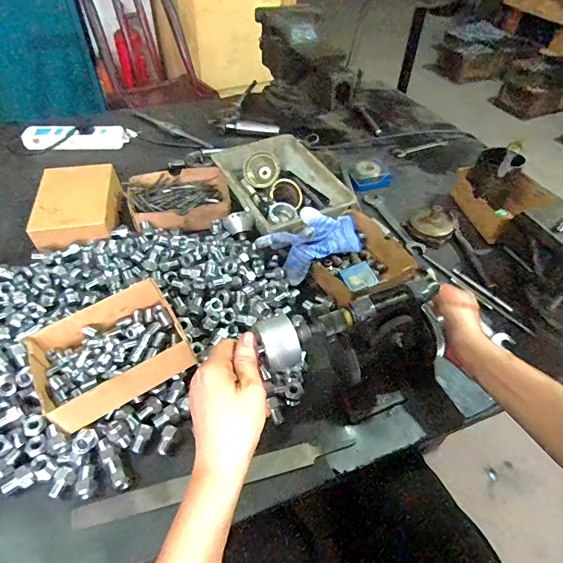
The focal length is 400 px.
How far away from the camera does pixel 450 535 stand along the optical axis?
1.708ft

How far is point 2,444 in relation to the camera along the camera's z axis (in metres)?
0.428

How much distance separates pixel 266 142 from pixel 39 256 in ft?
1.453

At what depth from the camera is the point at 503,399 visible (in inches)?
17.35

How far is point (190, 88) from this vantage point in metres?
1.913

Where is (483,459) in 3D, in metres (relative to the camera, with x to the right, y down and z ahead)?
(0.525, 0.461, 1.045)

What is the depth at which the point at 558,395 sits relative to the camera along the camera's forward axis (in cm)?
40.9

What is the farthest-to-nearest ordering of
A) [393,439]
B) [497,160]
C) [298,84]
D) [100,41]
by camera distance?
[100,41] → [298,84] → [497,160] → [393,439]

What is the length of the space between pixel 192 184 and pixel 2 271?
0.341m

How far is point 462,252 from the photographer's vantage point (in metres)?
0.706

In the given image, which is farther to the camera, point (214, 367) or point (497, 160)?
point (497, 160)

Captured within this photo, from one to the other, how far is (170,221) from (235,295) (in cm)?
21.1

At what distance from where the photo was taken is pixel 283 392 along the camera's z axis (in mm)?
481

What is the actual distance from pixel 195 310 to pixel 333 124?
0.688 m

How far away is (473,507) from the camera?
3.287 feet

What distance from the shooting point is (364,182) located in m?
0.823

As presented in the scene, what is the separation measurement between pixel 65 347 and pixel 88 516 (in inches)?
7.57

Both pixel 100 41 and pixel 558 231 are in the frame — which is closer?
pixel 558 231

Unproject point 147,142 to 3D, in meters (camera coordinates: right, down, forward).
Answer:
(-0.304, -0.316, 0.913)

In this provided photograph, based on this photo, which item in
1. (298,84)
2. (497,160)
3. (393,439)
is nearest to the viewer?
(393,439)

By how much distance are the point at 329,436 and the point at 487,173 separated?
56.8cm

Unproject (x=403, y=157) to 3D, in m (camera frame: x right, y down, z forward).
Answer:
(0.274, -0.279, 0.904)

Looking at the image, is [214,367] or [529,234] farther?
[529,234]
